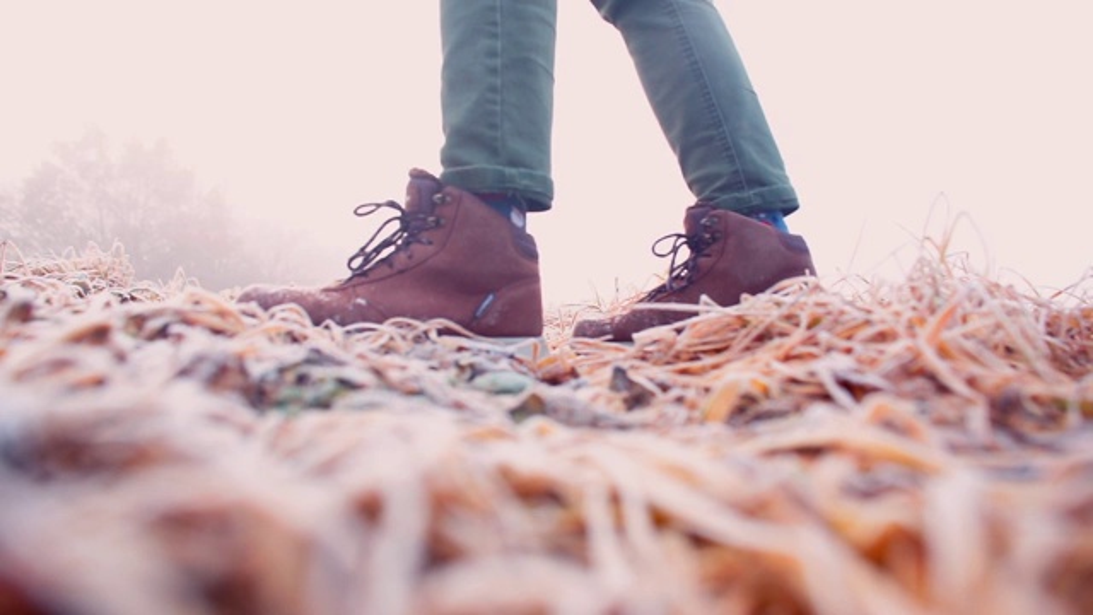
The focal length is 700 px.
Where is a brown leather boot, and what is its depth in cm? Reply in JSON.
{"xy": [432, 269], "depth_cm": 68.9}
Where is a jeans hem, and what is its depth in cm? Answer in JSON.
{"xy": [504, 183], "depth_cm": 69.9}
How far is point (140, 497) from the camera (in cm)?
23.5
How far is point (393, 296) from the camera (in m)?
0.683
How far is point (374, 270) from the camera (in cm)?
70.3
